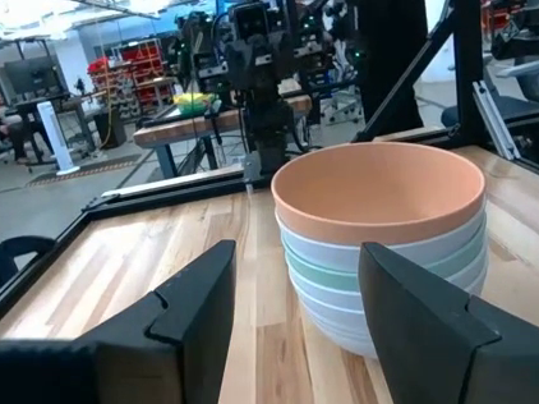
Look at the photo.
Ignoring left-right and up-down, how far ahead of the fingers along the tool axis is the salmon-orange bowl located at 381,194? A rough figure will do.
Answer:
Still 10 inches.
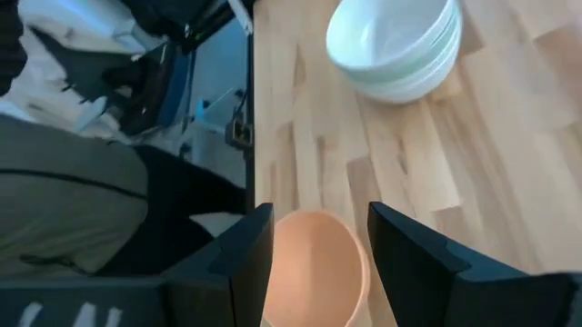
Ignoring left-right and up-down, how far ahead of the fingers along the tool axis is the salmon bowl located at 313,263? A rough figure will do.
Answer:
Still 9 inches.
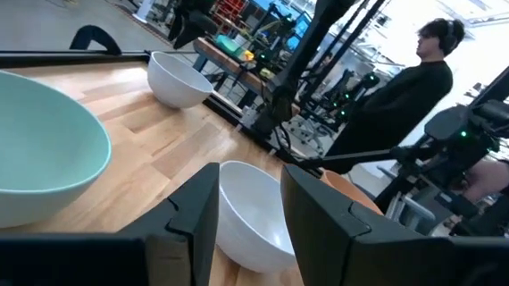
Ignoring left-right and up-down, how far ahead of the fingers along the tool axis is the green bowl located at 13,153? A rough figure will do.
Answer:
Still 6 inches.
